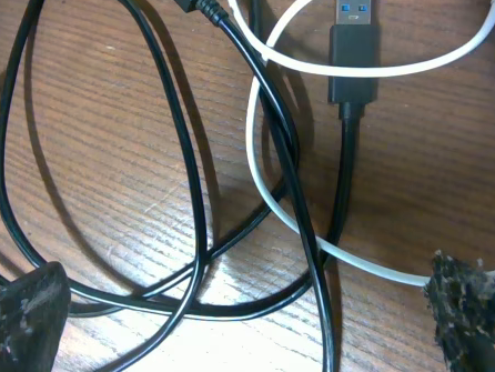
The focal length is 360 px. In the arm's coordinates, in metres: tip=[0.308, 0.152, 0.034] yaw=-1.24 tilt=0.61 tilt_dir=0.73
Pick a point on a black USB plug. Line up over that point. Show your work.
Black USB plug: at (352, 33)
Going straight down, the gripper lands at: (272, 276)
Offset right in the image ≈ 0.032 m
Offset up in the image ≈ 0.086 m
Image right, in the arm's axes = (cos(yaw), sin(yaw)) = (cos(-1.24), sin(-1.24)) = (0.325, -0.946)
Image up, in the arm's axes = (-sin(yaw), cos(yaw)) = (0.946, 0.325)
Move = offset right * image right + offset up * image up = 0.032 * (0.325, -0.946) + 0.086 * (0.946, 0.325) = (0.092, -0.002) m
Goal = tip + move = (0.308, 0.152) + (0.092, -0.002) = (0.400, 0.150) m
Distance to move = sqrt(0.092^2 + (-0.002)^2) = 0.092 m
Lined up before moving (within 0.02 m)? 0.092 >= 0.02, so no
